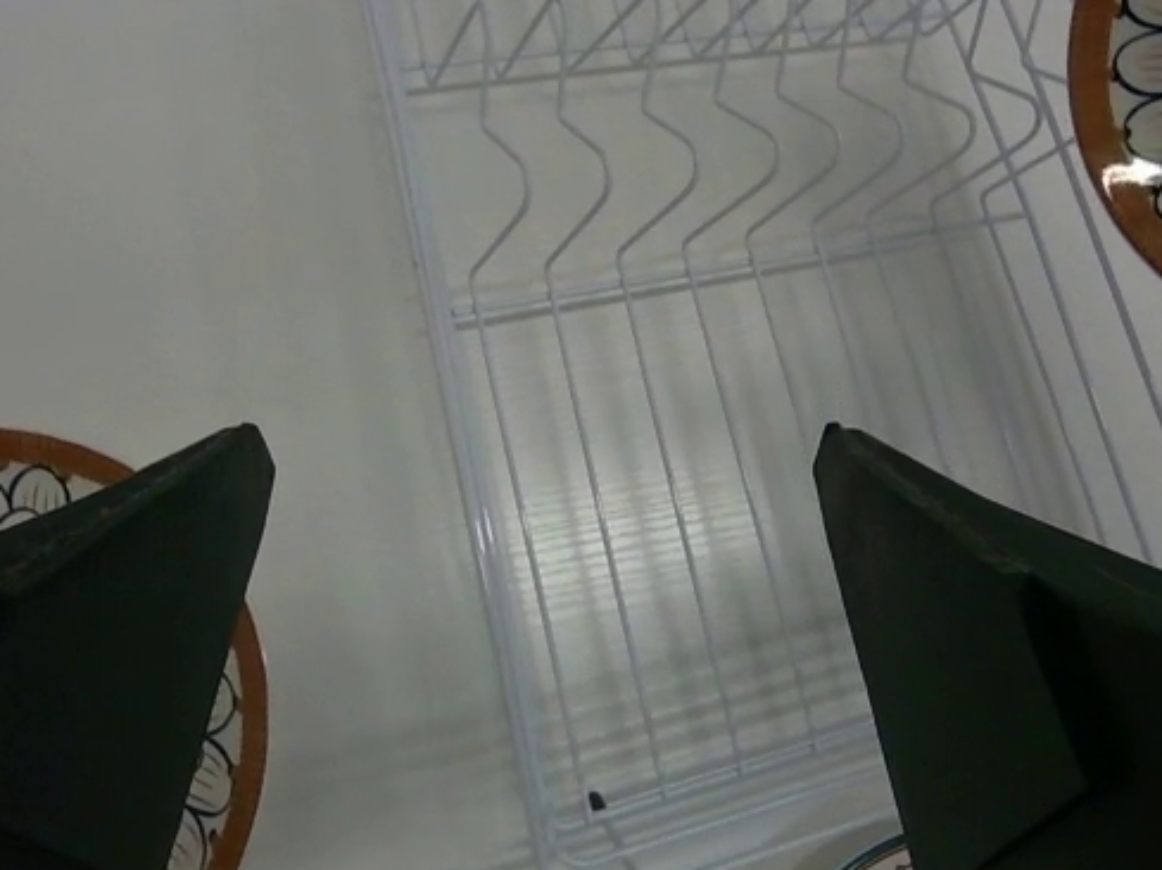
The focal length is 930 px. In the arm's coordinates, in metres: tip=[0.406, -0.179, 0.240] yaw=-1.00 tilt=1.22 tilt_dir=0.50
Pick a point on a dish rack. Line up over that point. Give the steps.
Dish rack: pixel (725, 86)
Going straight down, the gripper lands at: (448, 573)
Error right in the picture ~ 0.122 m
Error up in the picture ~ 0.225 m
Picture right, in the arm's axes = (cos(yaw), sin(yaw)) = (cos(-1.00), sin(-1.00)) = (0.540, -0.841)
Picture up, in the arm's axes = (-sin(yaw), cos(yaw)) = (0.841, 0.540)
Move = error right * picture right + error up * picture up = 0.122 * (0.540, -0.841) + 0.225 * (0.841, 0.540) = (0.255, 0.019) m
Target = tip + move = (0.406, -0.179) + (0.255, 0.019) = (0.661, -0.160) m
Length of the move = sqrt(0.255**2 + 0.019**2) = 0.256 m
Lined up before moving (within 0.02 m)? 0.256 >= 0.02, so no
